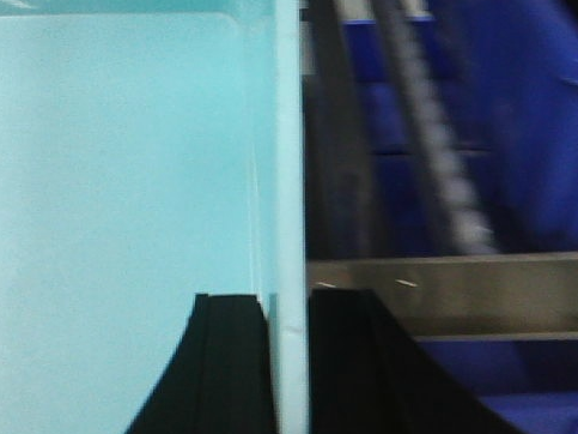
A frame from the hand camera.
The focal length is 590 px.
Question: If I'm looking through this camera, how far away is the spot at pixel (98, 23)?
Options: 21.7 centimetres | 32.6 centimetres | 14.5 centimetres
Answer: 21.7 centimetres

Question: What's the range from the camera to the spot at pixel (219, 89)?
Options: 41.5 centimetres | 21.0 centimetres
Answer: 21.0 centimetres

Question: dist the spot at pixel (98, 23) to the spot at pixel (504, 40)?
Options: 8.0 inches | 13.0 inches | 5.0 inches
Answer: 13.0 inches

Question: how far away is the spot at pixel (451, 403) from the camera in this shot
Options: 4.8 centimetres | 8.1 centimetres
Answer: 8.1 centimetres

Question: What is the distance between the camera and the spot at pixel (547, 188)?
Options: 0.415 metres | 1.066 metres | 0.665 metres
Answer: 0.415 metres

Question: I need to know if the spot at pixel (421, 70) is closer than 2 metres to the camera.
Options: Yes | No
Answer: Yes

